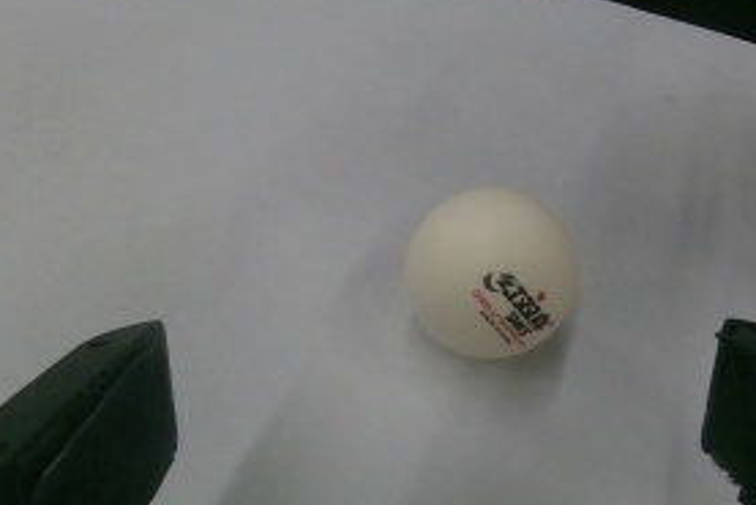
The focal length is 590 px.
Width-wise, the white ping-pong ball comes in at 0.037 m.
